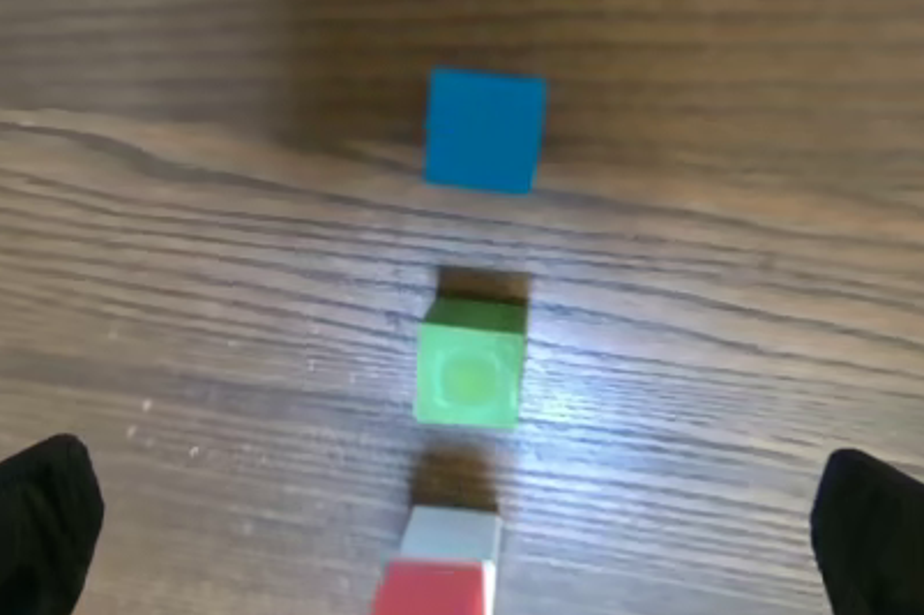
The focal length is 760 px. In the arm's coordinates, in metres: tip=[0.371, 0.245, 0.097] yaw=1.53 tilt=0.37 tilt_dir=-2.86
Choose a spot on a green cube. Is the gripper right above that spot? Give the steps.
Green cube: at (471, 369)
Spot straight below the gripper: (498, 332)
Error right in the picture ≈ -0.007 m
Error up in the picture ≈ -0.010 m
Picture right, in the arm's axes = (cos(yaw), sin(yaw)) = (cos(1.53), sin(1.53)) = (0.041, 0.999)
Picture up, in the arm's axes = (-sin(yaw), cos(yaw)) = (-0.999, 0.041)
Move = error right × picture right + error up × picture up = -0.007 × (0.041, 0.999) + (-0.010) × (-0.999, 0.041) = (0.010, -0.007) m
New position = tip + move = (0.371, 0.245) + (0.010, -0.007) = (0.381, 0.238) m
Distance to move = √(0.010² + (-0.007)²) = 0.012 m
Lined up (within 0.02 m)? 0.012 < 0.02, so yes
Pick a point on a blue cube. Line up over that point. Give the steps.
Blue cube: at (482, 127)
Spot straight below the gripper: (498, 332)
Error right in the picture ≈ -0.005 m
Error up in the picture ≈ 0.049 m
Picture right, in the arm's axes = (cos(yaw), sin(yaw)) = (cos(1.53), sin(1.53)) = (0.041, 0.999)
Picture up, in the arm's axes = (-sin(yaw), cos(yaw)) = (-0.999, 0.041)
Move = error right × picture right + error up × picture up = -0.005 × (0.041, 0.999) + 0.049 × (-0.999, 0.041) = (-0.049, -0.003) m
New position = tip + move = (0.371, 0.245) + (-0.049, -0.003) = (0.322, 0.242) m
Distance to move = √((-0.049)² + (-0.003)²) = 0.049 m
Lined up already (within 0.02 m)? 0.049 ≥ 0.02, so no
